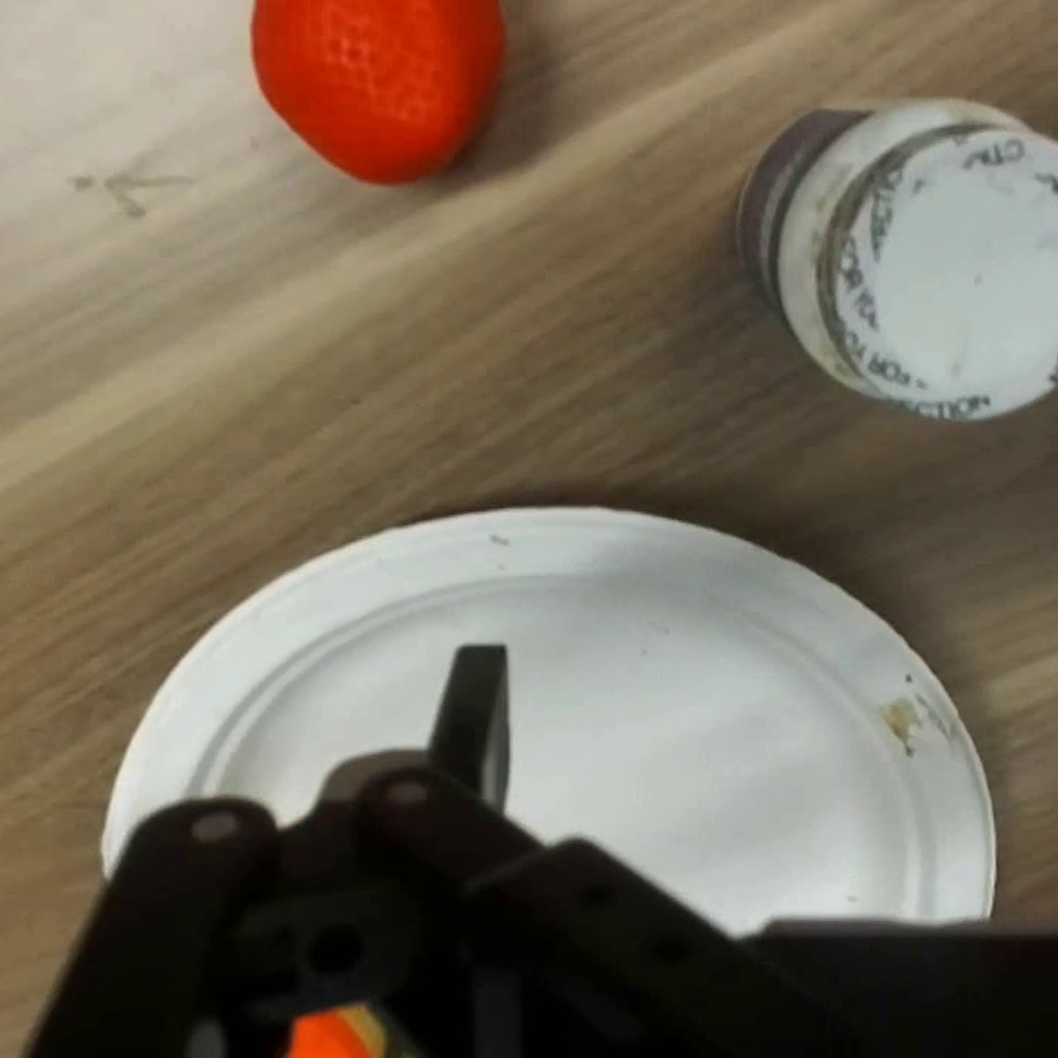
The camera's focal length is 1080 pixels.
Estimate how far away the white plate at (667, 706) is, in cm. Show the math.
Physical size ≈ 18.6 cm
Edges: (169, 674), (974, 749)
Size in pixels = sqrt((974 - 169)^2 + (749 - 674)^2) = 808 px
Distance = focal length * physical size / size in pixels = 1080 * 18.6 / 808 = 24.9 cm
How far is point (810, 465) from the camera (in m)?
0.246
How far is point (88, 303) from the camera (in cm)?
23.2
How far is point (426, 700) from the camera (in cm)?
26.6
